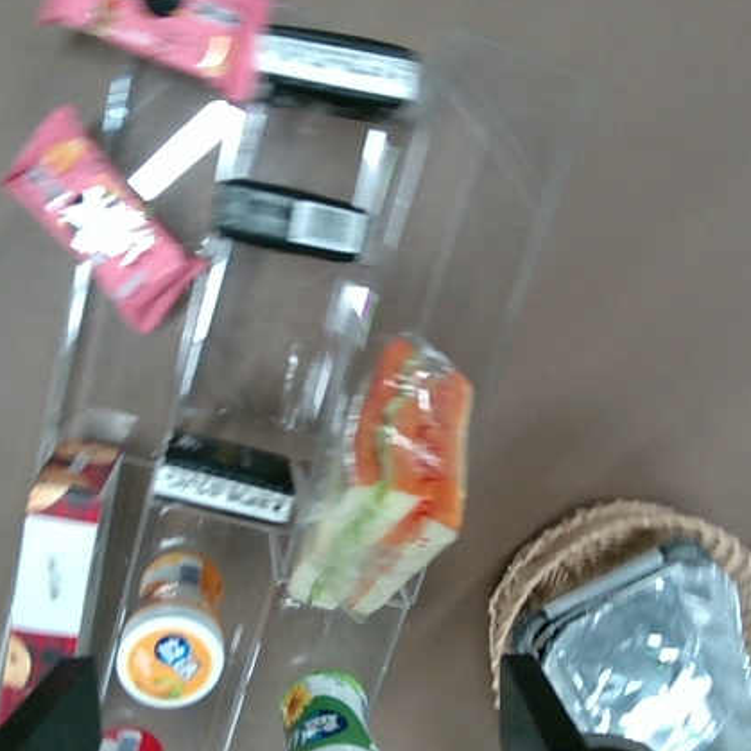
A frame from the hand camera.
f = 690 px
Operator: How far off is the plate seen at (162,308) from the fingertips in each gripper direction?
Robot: I don't see the plate anywhere in the frame.
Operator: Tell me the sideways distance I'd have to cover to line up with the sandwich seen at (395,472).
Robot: 2.7 centimeters right or so.
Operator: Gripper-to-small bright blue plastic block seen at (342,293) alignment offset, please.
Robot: This photo doesn't show any small bright blue plastic block.
